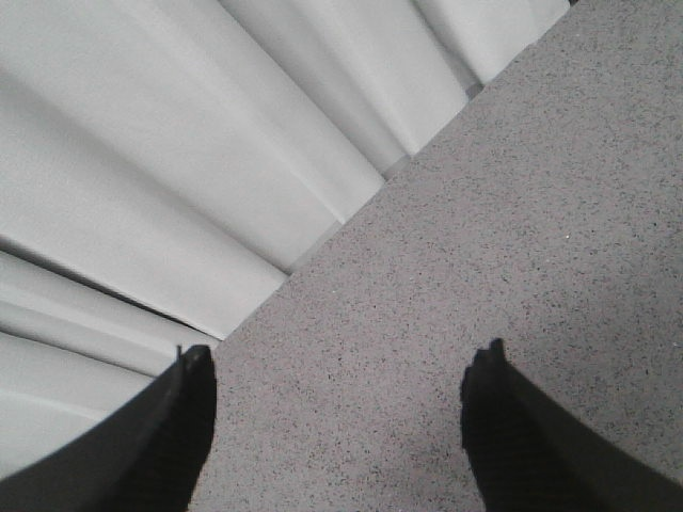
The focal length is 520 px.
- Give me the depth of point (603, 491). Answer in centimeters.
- 6.6 cm
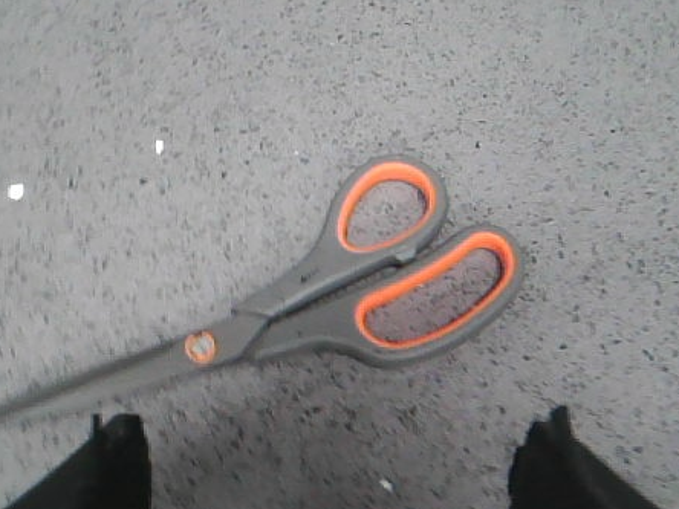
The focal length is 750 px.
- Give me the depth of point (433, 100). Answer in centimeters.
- 31.6 cm
